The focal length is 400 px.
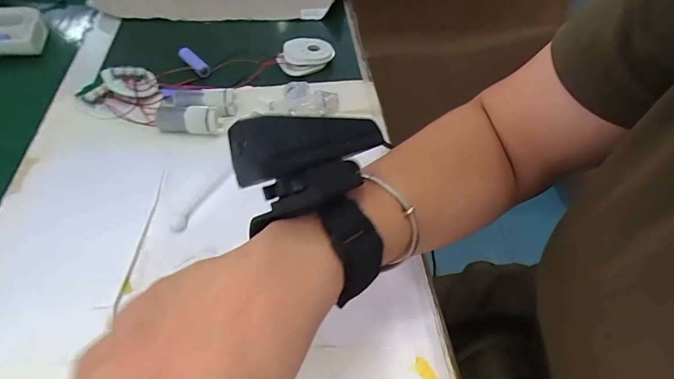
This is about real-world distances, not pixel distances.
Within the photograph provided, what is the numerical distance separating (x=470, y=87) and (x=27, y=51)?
107.7cm

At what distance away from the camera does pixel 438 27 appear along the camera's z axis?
3.411ft

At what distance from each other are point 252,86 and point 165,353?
333 mm

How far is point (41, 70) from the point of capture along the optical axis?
50.5 centimetres

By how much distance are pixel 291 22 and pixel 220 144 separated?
0.24 meters

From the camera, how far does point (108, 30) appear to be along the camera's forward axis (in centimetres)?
51.7

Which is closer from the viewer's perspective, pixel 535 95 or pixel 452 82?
pixel 535 95

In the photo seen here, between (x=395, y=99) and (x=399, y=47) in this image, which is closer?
(x=399, y=47)

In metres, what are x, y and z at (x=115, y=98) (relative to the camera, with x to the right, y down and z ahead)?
(-0.222, -0.092, 0.403)

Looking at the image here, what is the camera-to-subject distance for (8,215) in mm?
334

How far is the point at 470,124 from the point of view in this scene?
0.912 feet

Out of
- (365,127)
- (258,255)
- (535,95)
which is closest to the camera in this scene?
(258,255)

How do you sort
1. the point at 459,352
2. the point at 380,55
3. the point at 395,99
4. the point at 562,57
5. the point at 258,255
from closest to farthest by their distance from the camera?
the point at 258,255
the point at 562,57
the point at 459,352
the point at 380,55
the point at 395,99

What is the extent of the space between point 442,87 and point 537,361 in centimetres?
99.8

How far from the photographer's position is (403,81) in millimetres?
1129

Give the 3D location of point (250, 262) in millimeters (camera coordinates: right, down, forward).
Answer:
(-38, 32, 174)

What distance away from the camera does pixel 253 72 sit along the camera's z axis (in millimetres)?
458

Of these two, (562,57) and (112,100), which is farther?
(112,100)

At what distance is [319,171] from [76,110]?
1.126 ft

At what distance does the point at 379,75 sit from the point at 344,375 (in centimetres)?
91.6

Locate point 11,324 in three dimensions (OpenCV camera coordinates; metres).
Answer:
(-0.224, 0.093, 0.276)

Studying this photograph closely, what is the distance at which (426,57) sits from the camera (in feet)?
3.63

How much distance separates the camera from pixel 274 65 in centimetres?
45.6
